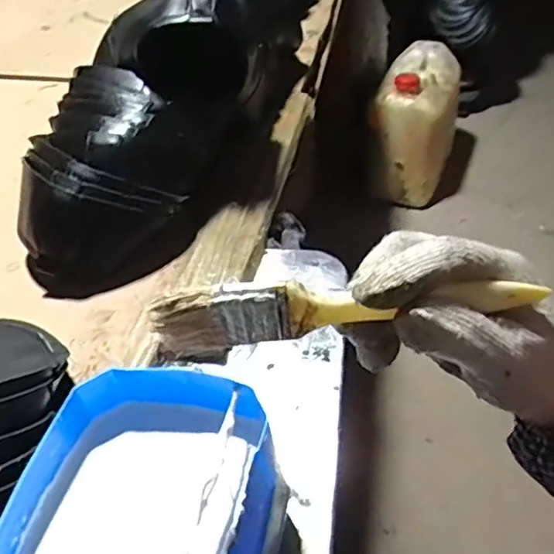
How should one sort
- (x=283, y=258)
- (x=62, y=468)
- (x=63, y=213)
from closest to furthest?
1. (x=62, y=468)
2. (x=63, y=213)
3. (x=283, y=258)

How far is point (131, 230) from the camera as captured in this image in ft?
1.930

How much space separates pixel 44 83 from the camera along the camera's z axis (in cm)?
93.4

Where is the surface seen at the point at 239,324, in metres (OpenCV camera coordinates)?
(-0.017, 0.022, 0.269)

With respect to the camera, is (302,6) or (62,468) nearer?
(62,468)

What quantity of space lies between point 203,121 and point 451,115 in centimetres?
115.0

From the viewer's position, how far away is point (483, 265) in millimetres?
260

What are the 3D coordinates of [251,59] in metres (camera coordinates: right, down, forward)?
(-0.030, -0.248, 0.661)

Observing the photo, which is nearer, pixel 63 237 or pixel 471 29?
pixel 63 237

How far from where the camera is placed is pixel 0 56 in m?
1.015

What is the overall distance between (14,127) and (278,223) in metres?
0.447

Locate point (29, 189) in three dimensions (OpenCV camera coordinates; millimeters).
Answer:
(-259, -91, 604)

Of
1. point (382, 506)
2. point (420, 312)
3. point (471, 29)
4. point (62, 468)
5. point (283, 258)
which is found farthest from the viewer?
point (471, 29)

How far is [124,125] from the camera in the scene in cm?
59.7

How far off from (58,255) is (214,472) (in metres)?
0.331

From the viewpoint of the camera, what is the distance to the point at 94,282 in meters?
0.601

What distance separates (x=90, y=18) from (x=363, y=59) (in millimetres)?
823

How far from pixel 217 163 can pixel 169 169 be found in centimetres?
6.7

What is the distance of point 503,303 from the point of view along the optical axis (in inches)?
10.48

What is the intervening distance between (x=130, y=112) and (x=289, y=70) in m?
0.327

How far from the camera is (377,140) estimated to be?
5.478 feet

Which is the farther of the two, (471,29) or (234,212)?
(471,29)

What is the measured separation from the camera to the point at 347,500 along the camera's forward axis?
117.0 centimetres
